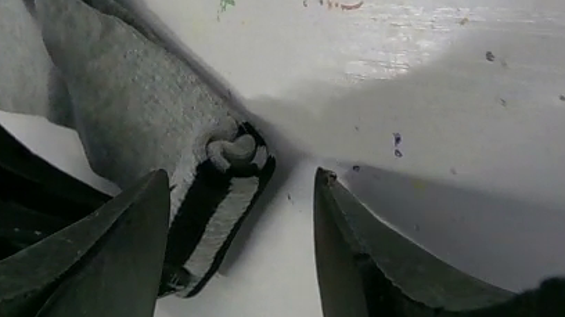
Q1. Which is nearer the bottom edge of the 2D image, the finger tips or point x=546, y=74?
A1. The finger tips.

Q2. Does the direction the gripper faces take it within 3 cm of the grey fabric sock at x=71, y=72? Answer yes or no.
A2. No.

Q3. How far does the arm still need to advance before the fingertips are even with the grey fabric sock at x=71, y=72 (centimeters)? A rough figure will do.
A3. 7 cm forward.

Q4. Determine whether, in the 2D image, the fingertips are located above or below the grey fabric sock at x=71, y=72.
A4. Below.

